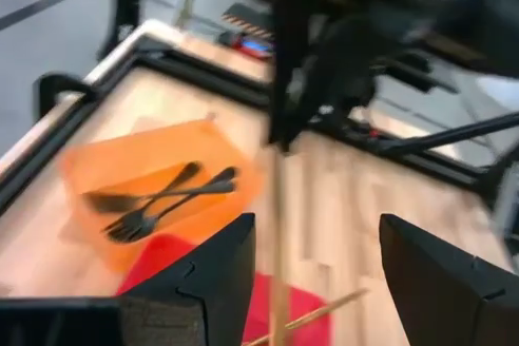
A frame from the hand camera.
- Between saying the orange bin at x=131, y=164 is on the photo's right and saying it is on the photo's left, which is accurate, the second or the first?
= the second
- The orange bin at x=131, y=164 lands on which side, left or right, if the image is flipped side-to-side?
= right
